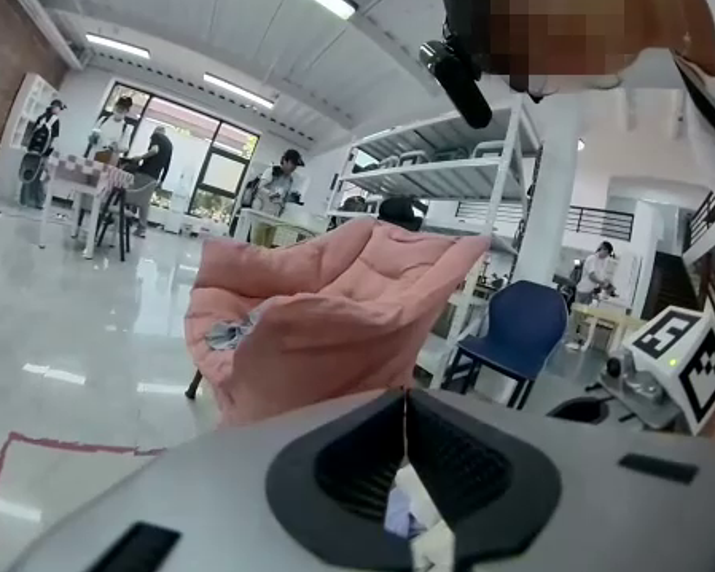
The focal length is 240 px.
### Give me the depth of point (397,47). I need it in m. A rough figure will do.
1.8 m

### Depth to the blue chair located at (524,327), please. I need it in m. A rough figure will do.
1.1 m

### What's the camera's distance to point (284,252)? I need it in m. A rough figure will do.
0.9 m

### Estimate the distance that separates the blue chair located at (524,327) and point (597,204). I need it in m. A rough figure will do.
7.2 m

